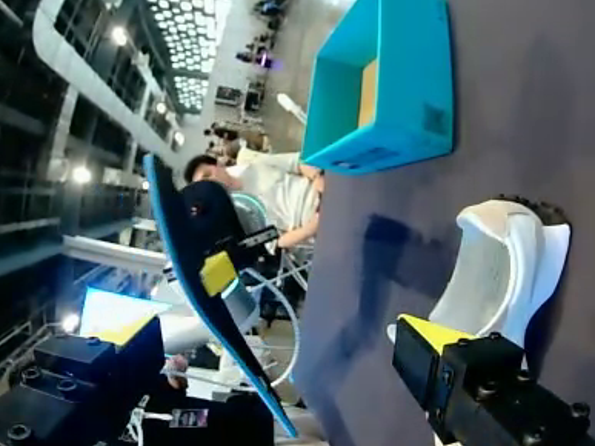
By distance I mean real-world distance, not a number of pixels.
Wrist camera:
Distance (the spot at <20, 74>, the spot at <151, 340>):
6.28 metres
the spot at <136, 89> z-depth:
7.34 metres
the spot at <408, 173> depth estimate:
0.56 metres
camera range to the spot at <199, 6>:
6.48 metres
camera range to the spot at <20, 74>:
3.53 metres
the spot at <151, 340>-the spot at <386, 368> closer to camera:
The spot at <151, 340>
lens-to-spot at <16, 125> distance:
3.85 metres
